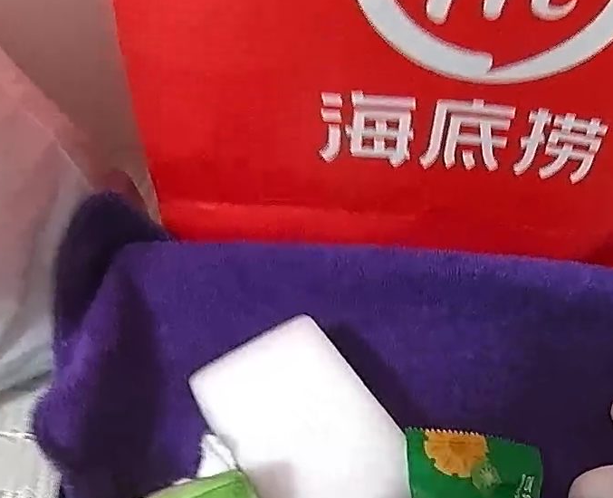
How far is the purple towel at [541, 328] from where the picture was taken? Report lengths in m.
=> approximately 0.218m
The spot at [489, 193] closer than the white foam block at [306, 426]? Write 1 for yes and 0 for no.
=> 0
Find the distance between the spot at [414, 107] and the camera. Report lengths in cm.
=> approximately 17.5cm
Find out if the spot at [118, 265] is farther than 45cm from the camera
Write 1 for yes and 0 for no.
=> 0
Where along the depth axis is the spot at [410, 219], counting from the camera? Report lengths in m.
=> approximately 0.210m
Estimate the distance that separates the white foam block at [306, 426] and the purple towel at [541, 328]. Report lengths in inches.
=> approximately 4.5in
